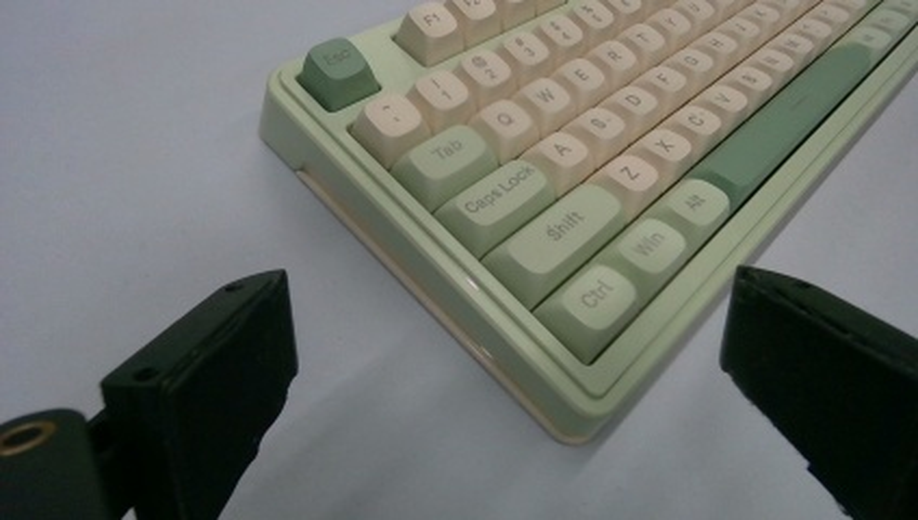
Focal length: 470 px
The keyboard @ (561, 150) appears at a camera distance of five inches.
